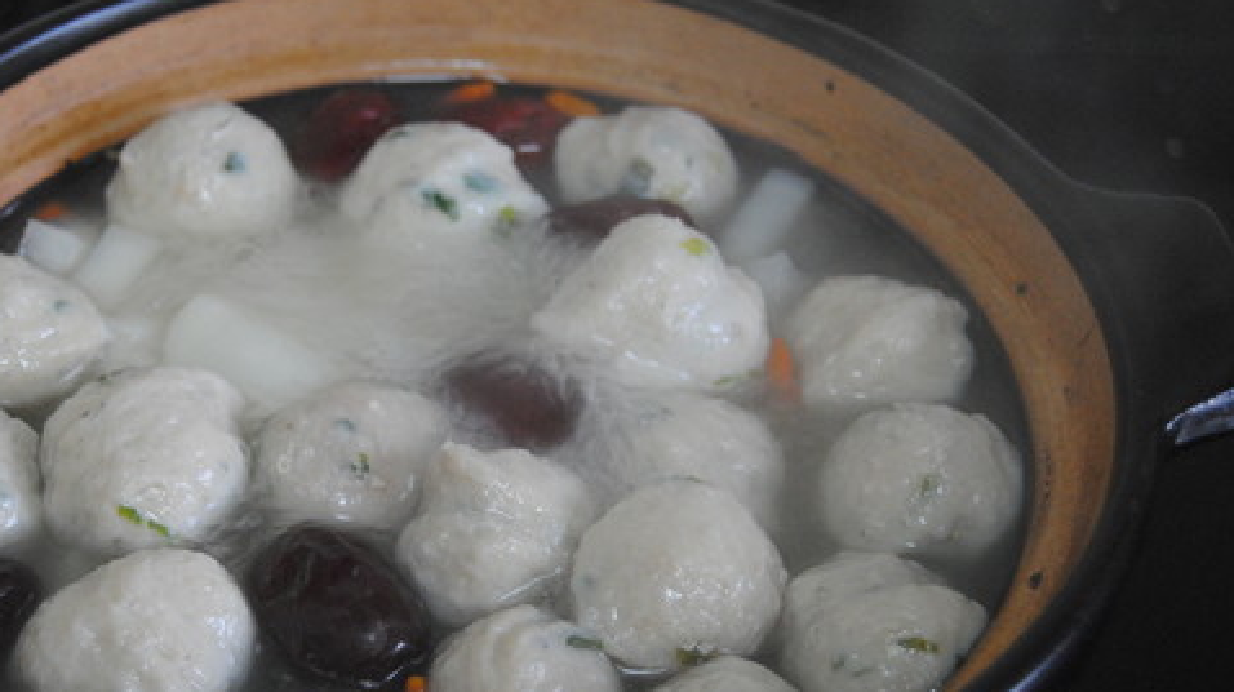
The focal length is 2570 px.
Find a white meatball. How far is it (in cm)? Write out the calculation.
Position in the image: (138, 644)
Endpoints: (11, 677), (251, 613)
Size in pixels = √((251 - 11)² + (677 - 613)²) = 248 px
Physical size ≈ 4.2 cm
Depth = focal length × physical size / size in pixels = 2570 × 4.2 / 248 = 43.5 cm
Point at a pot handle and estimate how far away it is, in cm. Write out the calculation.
Position in the image: (1186, 313)
Endpoints: (1134, 194), (1232, 427)
Size in pixels = √((1232 - 1134)² + (427 - 194)²) = 253 px
Physical size ≈ 4.2 cm
Depth = focal length × physical size / size in pixels = 2570 × 4.2 / 253 = 42.7 cm
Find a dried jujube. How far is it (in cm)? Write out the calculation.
Position in the image: (339, 608)
Endpoints: (262, 553), (419, 662)
Size in pixels = √((419 - 262)² + (662 - 553)²) = 191 px
Physical size ≈ 3.2 cm
Depth = focal length × physical size / size in pixels = 2570 × 3.2 / 191 = 43.1 cm
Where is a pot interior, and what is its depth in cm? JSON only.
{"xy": [440, 50], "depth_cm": 54.3}
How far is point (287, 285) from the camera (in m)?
0.505
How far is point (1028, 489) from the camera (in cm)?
45.6
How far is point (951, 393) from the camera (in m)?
0.480
